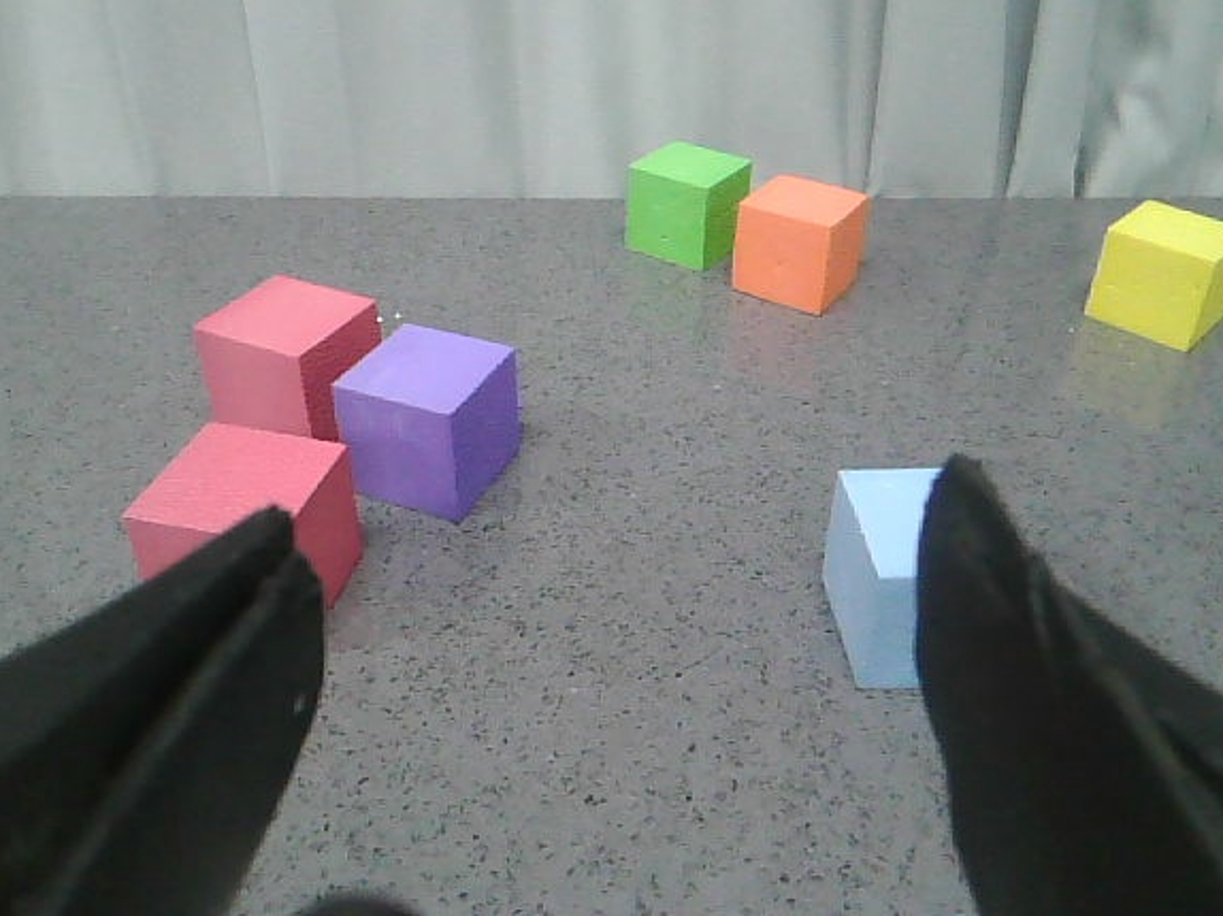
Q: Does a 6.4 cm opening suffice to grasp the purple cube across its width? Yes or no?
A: no
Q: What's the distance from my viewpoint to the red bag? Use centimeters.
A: The camera can't see the red bag from here.
